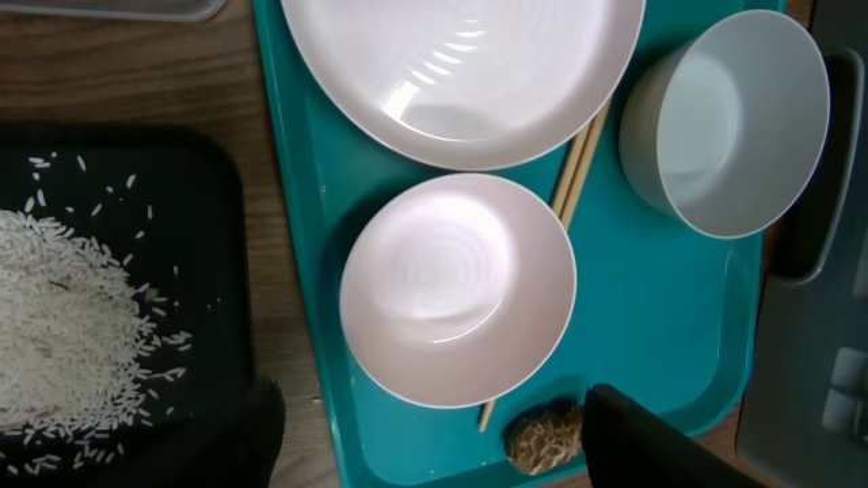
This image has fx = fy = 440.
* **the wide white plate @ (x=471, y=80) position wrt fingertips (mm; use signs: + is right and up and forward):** (19, 48, 178)
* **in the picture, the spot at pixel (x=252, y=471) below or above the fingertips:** below
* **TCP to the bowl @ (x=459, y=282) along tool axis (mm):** 148
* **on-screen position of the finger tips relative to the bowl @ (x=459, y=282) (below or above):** below
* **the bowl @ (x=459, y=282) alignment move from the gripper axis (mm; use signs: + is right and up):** (14, -59)
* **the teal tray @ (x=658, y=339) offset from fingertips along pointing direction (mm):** 181
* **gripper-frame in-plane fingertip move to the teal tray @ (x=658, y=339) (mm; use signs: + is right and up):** (160, -126)
